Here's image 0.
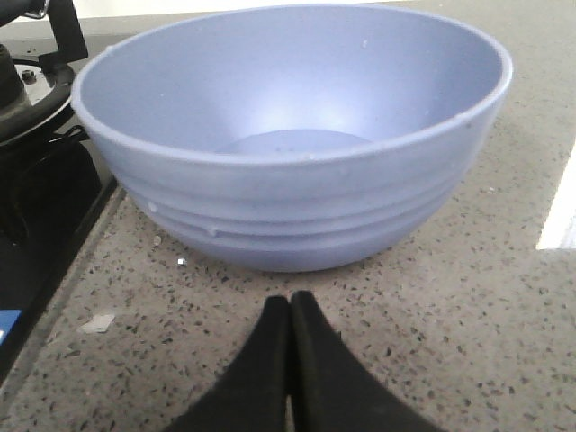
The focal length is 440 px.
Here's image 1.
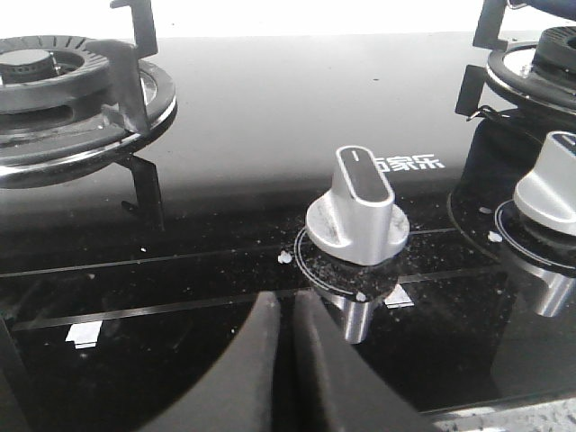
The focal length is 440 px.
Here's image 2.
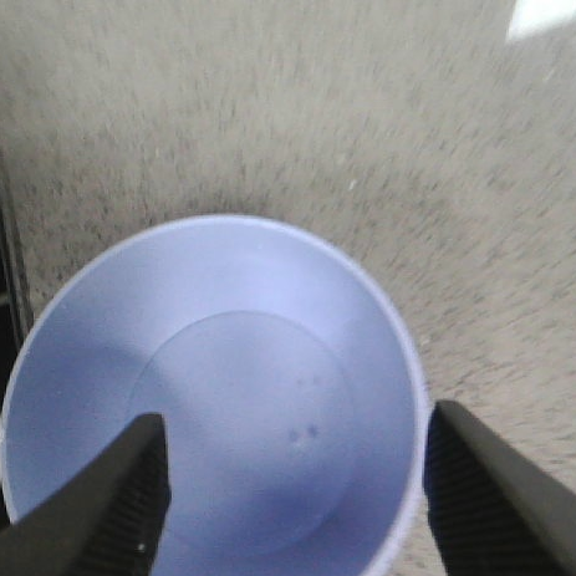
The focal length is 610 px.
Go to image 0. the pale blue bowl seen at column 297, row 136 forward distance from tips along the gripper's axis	13.8 cm
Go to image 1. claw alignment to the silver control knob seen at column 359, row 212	2.7 cm to the right and 1.0 cm up
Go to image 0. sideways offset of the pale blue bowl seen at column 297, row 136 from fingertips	0.5 cm to the right
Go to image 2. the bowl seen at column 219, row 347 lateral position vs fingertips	3.5 cm to the left
